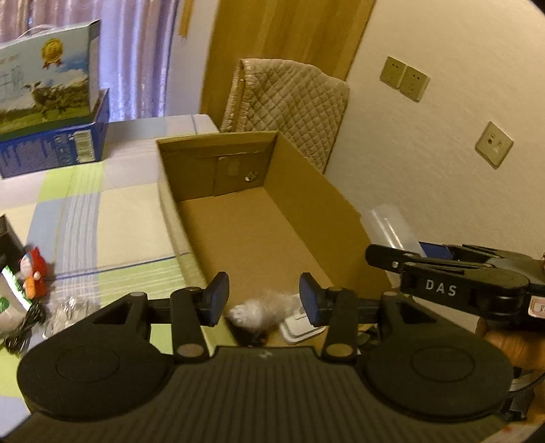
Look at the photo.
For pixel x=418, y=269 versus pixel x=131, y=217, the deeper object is pixel x=131, y=217.
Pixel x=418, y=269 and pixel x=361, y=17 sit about 88 cm from each other.
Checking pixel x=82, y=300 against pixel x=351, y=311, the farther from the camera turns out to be pixel x=82, y=300.
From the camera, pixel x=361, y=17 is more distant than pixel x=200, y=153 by 23 cm.
